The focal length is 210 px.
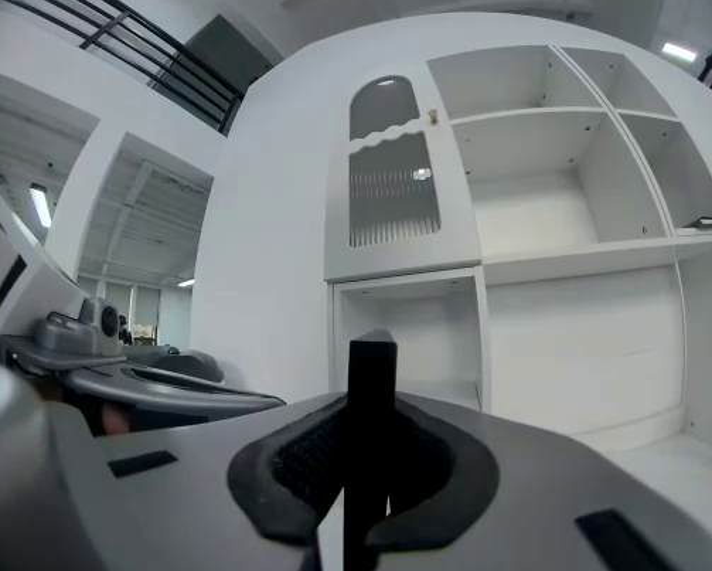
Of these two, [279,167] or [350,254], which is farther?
[279,167]

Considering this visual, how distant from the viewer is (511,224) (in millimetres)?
496

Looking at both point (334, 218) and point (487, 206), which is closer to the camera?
point (334, 218)

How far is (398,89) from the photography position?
0.435m

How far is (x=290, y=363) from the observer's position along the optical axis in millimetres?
772

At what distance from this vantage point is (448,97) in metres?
0.522

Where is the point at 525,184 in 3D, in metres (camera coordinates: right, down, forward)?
(0.493, -0.299, 0.484)

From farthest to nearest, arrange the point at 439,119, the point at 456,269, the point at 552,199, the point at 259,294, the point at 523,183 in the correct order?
1. the point at 259,294
2. the point at 523,183
3. the point at 552,199
4. the point at 439,119
5. the point at 456,269

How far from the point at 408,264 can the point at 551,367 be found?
1.559 ft

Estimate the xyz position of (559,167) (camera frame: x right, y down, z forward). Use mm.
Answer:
(581, -345, 416)

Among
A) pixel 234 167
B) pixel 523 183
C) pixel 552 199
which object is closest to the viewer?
pixel 552 199

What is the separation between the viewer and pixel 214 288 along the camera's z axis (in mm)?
1134

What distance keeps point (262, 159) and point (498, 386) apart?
151.0 centimetres

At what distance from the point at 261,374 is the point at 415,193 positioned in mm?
891

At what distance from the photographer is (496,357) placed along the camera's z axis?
474mm

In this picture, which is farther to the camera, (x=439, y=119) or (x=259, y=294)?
(x=259, y=294)

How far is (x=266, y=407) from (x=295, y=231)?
0.834 meters

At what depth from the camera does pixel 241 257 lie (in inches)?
40.43

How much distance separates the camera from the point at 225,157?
1444 millimetres

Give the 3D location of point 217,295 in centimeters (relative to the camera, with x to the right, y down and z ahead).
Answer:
(-78.3, 5.5, 110.7)

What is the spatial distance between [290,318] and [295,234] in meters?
0.334

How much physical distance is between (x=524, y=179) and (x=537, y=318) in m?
0.408

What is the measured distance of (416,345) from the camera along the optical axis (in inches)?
22.21
